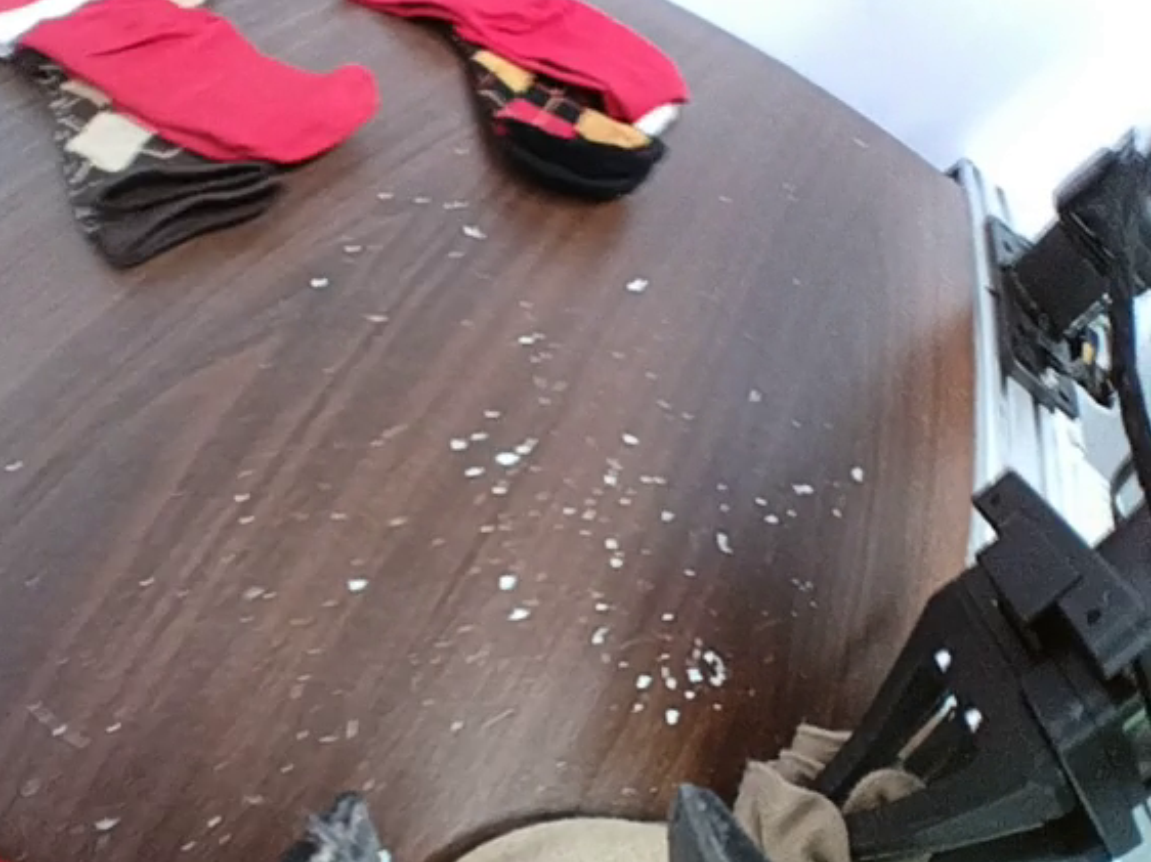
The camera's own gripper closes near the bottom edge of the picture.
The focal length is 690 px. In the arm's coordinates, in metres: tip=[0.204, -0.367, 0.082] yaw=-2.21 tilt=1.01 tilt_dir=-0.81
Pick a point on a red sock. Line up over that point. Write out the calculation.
Red sock: at (173, 66)
Where the gripper would land: (447, 833)
Gap right in the image ≈ -0.151 m
Gap up in the image ≈ 0.277 m
Image right, in the arm's axes = (cos(yaw), sin(yaw)) = (cos(-2.21), sin(-2.21)) = (-0.597, -0.803)
Image up, in the arm's axes = (-sin(yaw), cos(yaw)) = (0.803, -0.597)
Move = gap right × image right + gap up × image up = -0.151 × (-0.597, -0.803) + 0.277 × (0.803, -0.597) = (0.313, -0.044) m
Goal = tip + move = (0.204, -0.367) + (0.313, -0.044) = (0.517, -0.411) m
Length of the move = √(0.313² + (-0.044)²) = 0.316 m
Lined up already (within 0.02 m)? 0.316 ≥ 0.02, so no
